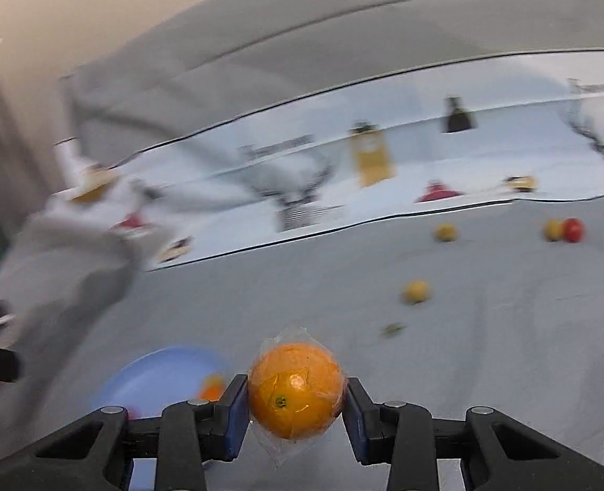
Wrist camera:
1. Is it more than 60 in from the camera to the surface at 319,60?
no
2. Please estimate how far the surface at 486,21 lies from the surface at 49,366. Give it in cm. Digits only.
86.8
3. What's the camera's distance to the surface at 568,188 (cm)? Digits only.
53.3
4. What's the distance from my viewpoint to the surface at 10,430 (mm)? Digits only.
346
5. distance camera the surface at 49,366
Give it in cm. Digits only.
44.9
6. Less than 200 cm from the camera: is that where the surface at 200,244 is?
yes
